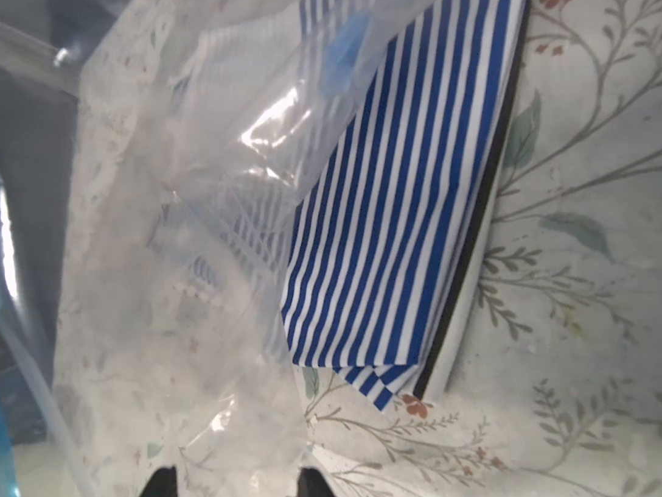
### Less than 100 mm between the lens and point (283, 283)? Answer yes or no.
No.

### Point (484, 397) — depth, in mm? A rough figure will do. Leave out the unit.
196

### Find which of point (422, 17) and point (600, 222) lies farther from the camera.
point (422, 17)

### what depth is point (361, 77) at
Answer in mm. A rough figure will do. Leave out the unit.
261

